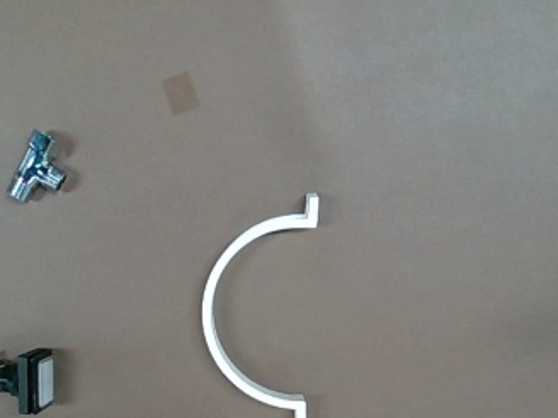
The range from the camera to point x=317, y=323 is 564 mm.
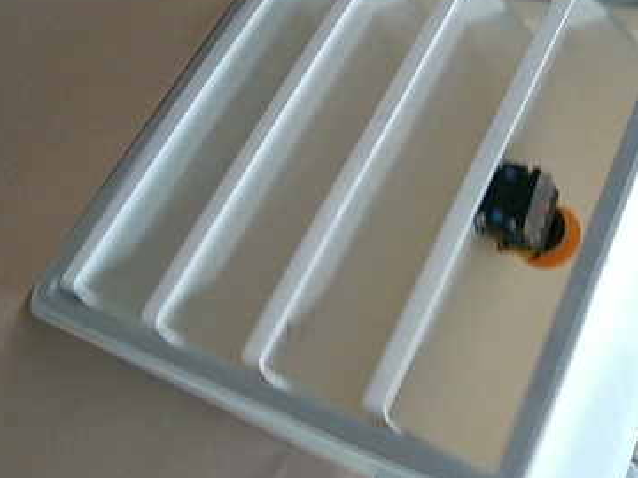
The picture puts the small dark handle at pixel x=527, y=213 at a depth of 312 mm.
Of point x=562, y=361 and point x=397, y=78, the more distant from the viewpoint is point x=397, y=78.
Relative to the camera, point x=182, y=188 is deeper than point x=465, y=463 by 184 mm.
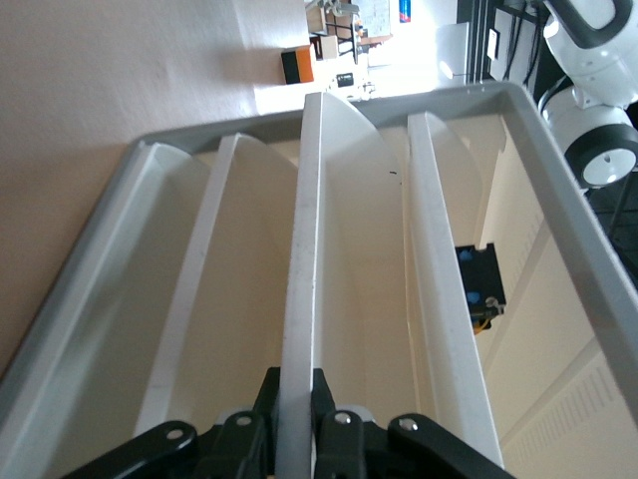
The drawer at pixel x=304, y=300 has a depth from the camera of 162 mm.
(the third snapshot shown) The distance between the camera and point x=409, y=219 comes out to 230 mm.
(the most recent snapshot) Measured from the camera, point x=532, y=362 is 255 mm away.
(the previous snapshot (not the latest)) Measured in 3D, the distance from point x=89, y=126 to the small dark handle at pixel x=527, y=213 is 248 mm.
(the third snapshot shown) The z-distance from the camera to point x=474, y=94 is 261 mm.
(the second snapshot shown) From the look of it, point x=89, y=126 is 406 mm from the camera.
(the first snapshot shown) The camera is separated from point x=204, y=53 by 557 mm.
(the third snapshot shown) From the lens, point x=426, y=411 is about 191 mm away.
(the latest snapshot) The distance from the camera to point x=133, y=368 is 249 mm.
